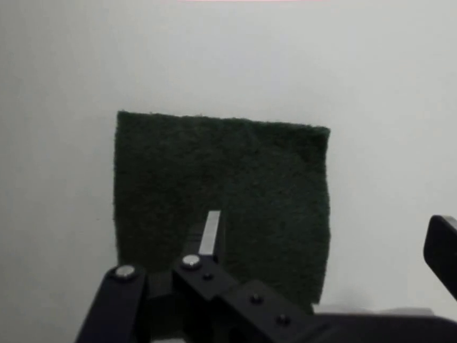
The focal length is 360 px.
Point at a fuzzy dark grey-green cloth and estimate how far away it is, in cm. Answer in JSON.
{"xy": [237, 166], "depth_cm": 20.1}
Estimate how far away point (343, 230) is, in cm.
23.0
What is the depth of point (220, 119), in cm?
20.1
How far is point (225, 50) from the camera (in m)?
0.195
